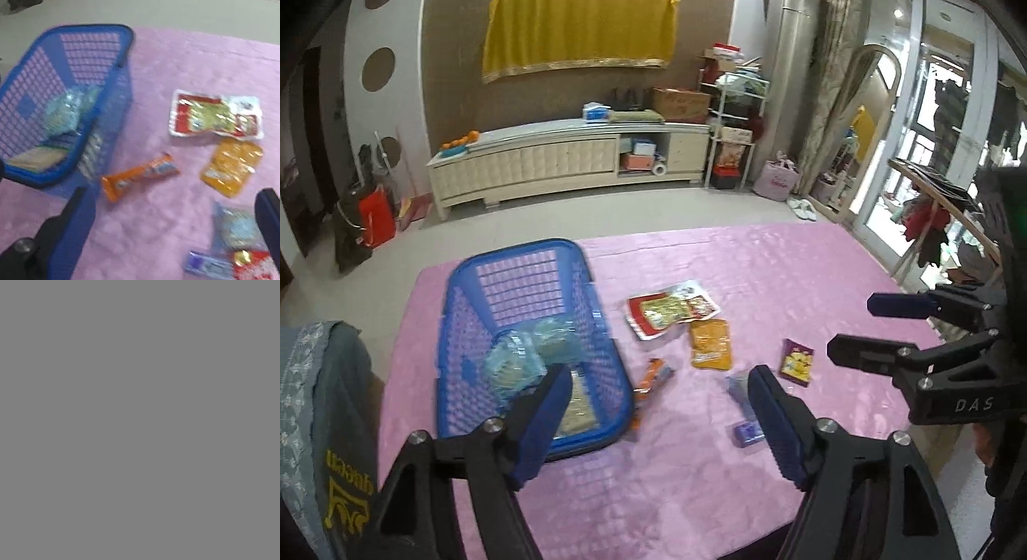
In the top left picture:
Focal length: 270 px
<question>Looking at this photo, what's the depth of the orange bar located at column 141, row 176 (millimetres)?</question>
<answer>Roughly 347 mm</answer>
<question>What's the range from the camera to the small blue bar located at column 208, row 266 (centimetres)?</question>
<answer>Roughly 27.8 cm</answer>
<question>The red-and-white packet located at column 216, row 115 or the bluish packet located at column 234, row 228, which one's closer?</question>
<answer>The bluish packet</answer>
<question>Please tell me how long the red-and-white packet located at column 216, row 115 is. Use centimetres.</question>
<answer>Roughly 14.6 cm</answer>
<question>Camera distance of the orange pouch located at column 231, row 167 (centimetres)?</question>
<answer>Roughly 36.4 cm</answer>
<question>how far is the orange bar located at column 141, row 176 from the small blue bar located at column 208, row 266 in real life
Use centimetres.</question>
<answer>Roughly 14.4 cm</answer>
